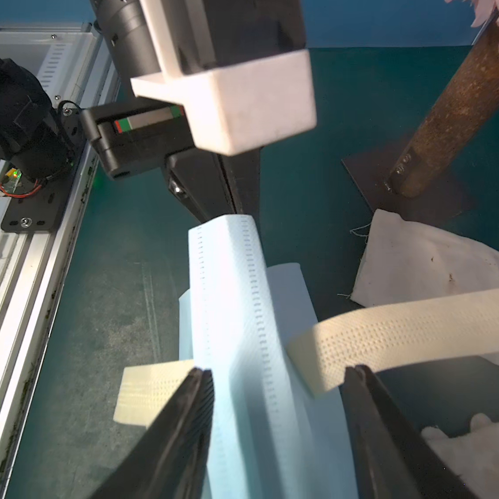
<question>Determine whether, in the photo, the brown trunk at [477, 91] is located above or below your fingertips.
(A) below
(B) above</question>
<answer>(B)</answer>
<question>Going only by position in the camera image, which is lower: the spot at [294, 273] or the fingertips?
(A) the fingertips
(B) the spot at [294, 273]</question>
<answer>(A)</answer>
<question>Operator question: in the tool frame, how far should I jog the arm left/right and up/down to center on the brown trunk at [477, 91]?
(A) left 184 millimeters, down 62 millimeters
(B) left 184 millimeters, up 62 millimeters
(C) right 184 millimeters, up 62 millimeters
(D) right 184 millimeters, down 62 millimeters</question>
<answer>(C)</answer>
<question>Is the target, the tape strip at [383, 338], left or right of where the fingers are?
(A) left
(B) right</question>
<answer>(B)</answer>
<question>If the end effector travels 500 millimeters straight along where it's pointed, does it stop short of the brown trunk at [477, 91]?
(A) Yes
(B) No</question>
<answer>(B)</answer>
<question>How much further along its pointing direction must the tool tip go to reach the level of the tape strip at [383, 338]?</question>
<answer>27 millimeters</answer>
